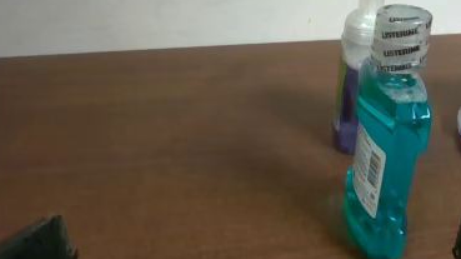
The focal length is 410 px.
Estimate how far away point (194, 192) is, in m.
0.346
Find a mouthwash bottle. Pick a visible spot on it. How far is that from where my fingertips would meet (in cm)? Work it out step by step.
Where the fingertips would meet: pixel (264, 235), depth ≈ 9.5 cm
Mouthwash bottle: pixel (394, 110), depth ≈ 24.1 cm
Forward = object depth - fingertip depth = 24.1 - 9.5 = 14.6 cm
Right of the fingertips ≈ 7.6 cm
Down from the fingertips ≈ -2.2 cm
Total distance = sqrt(forward^2 + right^2 + down^2) = sqrt(14.6^2 + 7.6^2 + (-2.2)^2) = 16.6 cm
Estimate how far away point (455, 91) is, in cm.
50.6
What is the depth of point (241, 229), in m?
0.311
